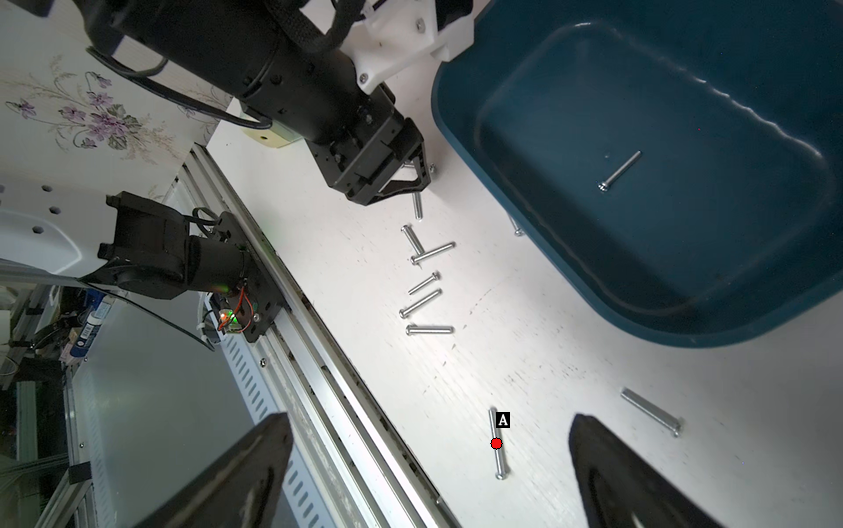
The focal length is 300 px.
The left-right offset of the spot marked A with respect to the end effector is 54 mm to the right.
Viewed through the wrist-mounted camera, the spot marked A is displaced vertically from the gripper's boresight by 123 mm down.
